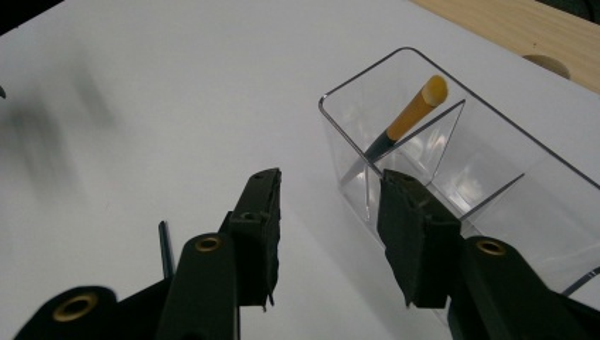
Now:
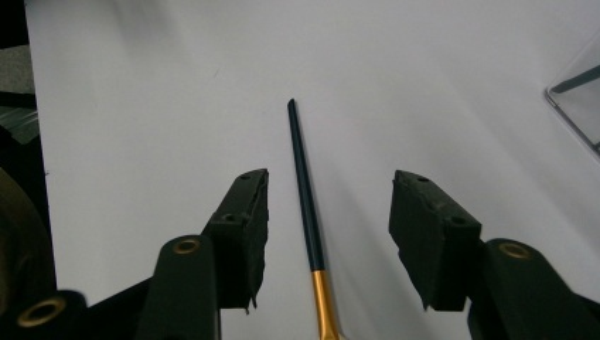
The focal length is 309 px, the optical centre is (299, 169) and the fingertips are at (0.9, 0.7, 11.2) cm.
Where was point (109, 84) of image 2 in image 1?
[23, 227]
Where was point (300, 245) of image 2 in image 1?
out of view
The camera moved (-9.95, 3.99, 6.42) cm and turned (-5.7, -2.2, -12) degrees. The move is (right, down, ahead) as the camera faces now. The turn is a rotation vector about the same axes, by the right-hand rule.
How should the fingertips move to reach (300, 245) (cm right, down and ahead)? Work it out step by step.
Same point in image 1: out of view, so can't triangulate
Estimated depth ≈ 16.8 cm
Right of the camera = (x - centre x) * depth / focal length = (300 - 299) * 16.8 / 309 = 0.1 cm
Down from the camera = (y - centre y) * depth / focal length = (245 - 169) * 16.8 / 309 = 4.1 cm
From the fingertips = (right, down, depth) - fingertips = (0.1, 4.1, 16.8) - (0.9, 0.7, 11.2) = (-0.8, 3.4, 5.6) cm
If I closed now, would that point be between the fingertips? no
